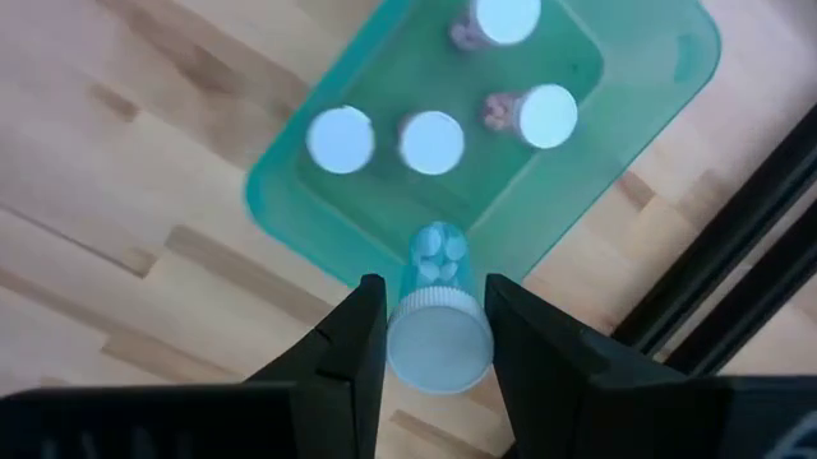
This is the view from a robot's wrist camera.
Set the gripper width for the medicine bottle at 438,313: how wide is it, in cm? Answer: 2.0 cm
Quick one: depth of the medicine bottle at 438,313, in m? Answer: 0.097 m
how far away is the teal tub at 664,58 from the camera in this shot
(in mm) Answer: 191 mm
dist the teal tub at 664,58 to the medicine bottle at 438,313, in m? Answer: 0.177 m
